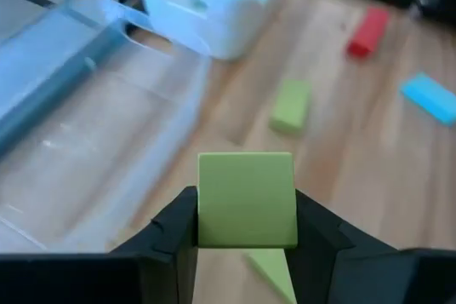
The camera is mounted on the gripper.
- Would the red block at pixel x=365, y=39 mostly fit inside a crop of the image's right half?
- Yes.
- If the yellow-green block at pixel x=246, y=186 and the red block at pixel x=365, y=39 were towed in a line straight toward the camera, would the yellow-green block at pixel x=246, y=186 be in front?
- Yes.
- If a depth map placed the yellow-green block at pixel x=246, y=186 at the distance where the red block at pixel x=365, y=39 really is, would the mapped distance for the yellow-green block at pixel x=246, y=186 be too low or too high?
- Too high.
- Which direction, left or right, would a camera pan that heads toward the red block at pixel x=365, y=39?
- Right.
